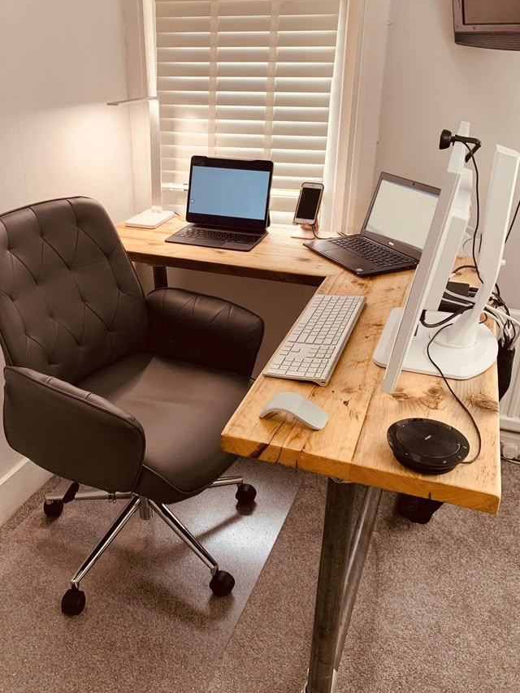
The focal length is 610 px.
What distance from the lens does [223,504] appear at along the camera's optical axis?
2.08 meters

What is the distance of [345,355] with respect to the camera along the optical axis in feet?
4.50

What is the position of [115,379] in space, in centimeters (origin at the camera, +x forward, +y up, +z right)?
(179, -10, -43)

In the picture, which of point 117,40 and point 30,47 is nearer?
point 30,47

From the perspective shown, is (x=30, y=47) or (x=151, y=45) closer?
(x=30, y=47)

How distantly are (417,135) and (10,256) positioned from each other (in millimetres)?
1375

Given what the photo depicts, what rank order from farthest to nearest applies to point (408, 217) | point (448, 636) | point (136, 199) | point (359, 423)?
point (136, 199), point (408, 217), point (448, 636), point (359, 423)

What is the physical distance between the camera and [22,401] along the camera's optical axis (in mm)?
1470

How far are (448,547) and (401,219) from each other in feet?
3.46

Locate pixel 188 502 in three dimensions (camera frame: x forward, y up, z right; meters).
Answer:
(2.09, -0.53, -0.24)

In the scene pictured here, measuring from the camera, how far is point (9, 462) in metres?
1.98

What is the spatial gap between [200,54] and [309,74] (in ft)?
1.38

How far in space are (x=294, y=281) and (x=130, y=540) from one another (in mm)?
963

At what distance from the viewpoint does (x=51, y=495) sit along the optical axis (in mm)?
1990

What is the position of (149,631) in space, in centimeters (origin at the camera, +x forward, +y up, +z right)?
(162, -76, -29)

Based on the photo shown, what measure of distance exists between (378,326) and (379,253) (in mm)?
525

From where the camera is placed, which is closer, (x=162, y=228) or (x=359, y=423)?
(x=359, y=423)

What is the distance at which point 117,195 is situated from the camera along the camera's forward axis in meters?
2.39

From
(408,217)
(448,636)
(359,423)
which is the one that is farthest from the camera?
(408,217)

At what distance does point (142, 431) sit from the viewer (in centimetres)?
136

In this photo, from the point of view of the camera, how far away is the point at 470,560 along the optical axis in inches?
74.2

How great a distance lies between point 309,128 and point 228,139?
0.32 m

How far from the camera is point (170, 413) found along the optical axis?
64.2 inches
